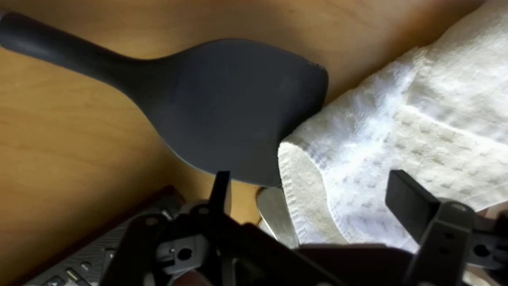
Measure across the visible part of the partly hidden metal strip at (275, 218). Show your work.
True span ≈ 2.0 cm
Edge pixels: (264, 222), (289, 214)
Apparent span = √((289 - 264)² + (222 - 214)²) = 26 px
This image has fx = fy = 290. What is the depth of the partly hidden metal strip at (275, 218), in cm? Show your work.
Depth = focal length · true span / apparent span = 290 · 2.0 / 26 = 22.3 cm
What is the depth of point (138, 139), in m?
0.185
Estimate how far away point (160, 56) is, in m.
0.174
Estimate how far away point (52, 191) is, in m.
0.181
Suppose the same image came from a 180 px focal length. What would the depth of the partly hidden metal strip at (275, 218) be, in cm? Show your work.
Depth = focal length · true span / apparent span = 180 · 2.0 / 26 = 13.8 cm
